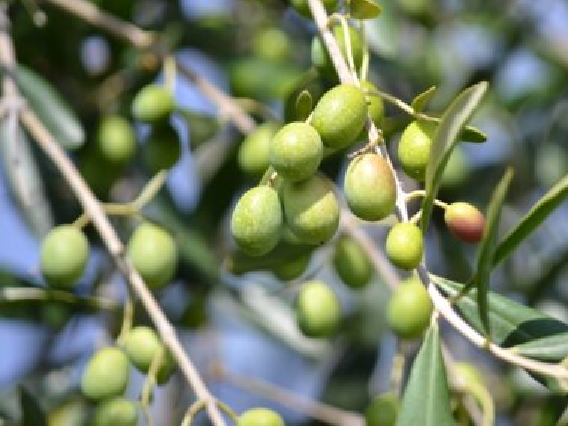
A grasp on the small unripe olive at 257,220 requires a jaw opening of about 0.5 inches.
Measured along its longest side, the small unripe olive at 257,220 is about 0.7 inches.
From where the picture was taken, the small unripe olive at 257,220 is about 20.8 inches away.
The direct distance between the shaded leaf at 449,142 and the small unripe olive at 257,220 works out to 2.3 inches.
